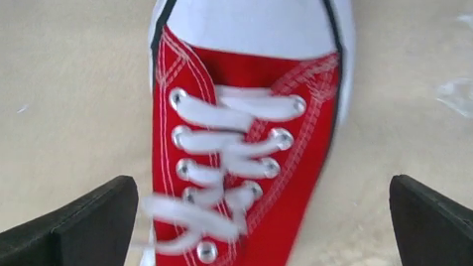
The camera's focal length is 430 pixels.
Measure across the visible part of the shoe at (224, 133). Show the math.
Physical size ≈ 7.9 cm
Endpoints: (152, 131), (332, 138)
Apparent size = √((332 − 152)² + (138 − 131)²) = 180 px
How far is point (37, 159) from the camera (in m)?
0.24
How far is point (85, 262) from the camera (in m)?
0.11
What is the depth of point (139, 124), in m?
0.23
